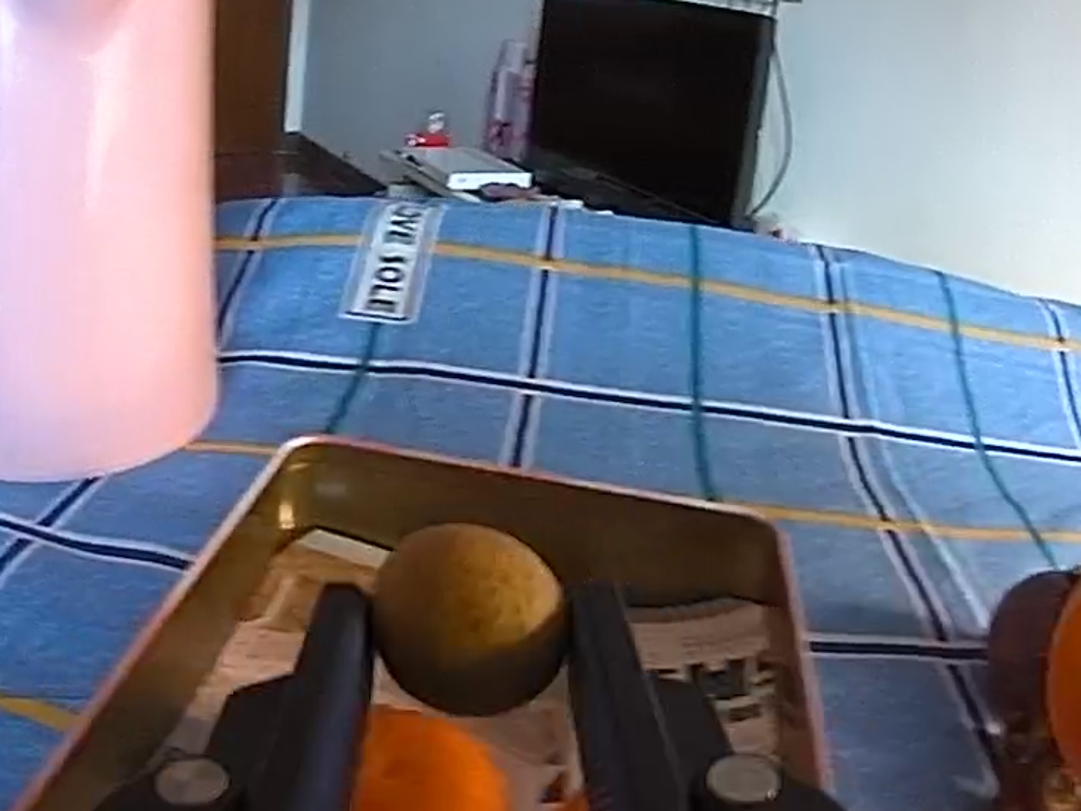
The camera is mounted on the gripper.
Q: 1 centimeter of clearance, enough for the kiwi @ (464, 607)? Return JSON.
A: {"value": false}
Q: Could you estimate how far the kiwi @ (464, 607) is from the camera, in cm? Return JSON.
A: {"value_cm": 11.1}
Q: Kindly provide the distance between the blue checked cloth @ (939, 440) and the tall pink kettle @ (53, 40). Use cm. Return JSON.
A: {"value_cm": 42.6}
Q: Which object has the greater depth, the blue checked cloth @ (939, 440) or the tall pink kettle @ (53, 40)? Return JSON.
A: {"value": "blue checked cloth"}
